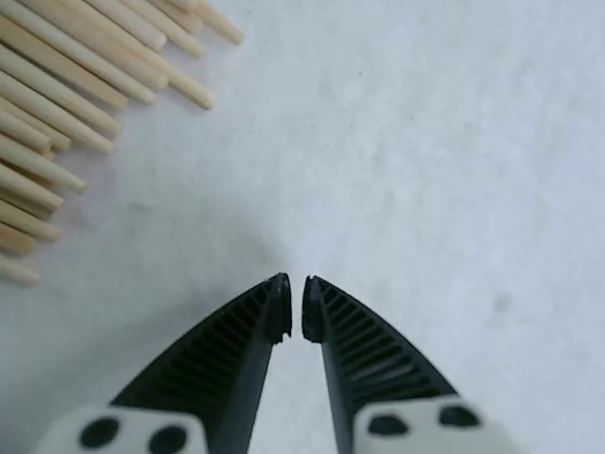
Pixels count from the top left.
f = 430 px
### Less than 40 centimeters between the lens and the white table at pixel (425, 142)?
yes

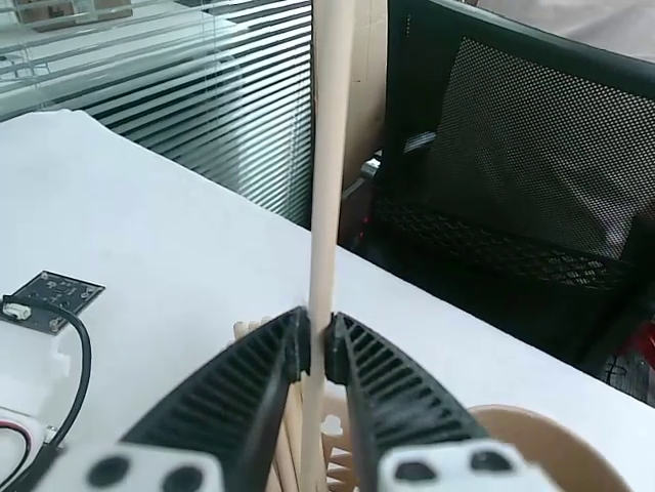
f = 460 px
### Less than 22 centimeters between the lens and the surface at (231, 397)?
yes

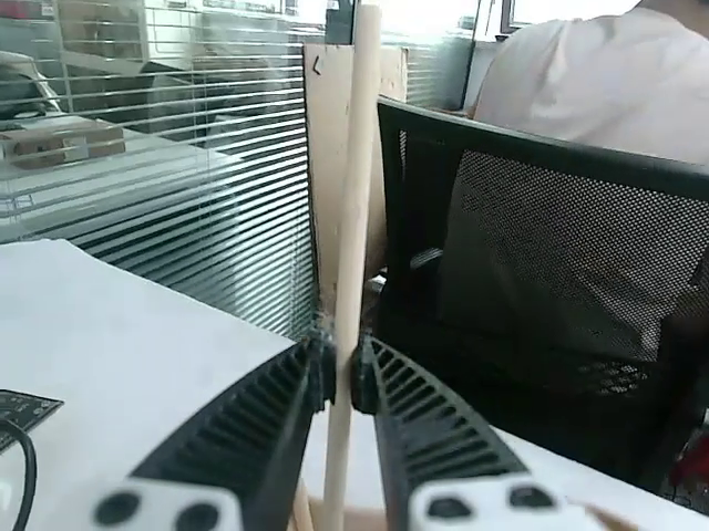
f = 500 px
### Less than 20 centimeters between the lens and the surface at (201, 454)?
yes

